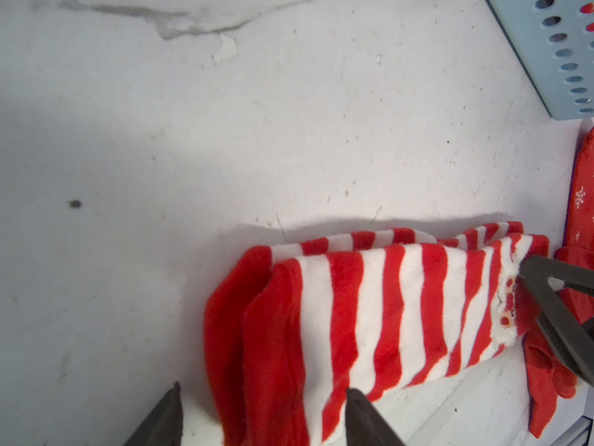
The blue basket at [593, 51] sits 27 cm from the gripper's fingertips.
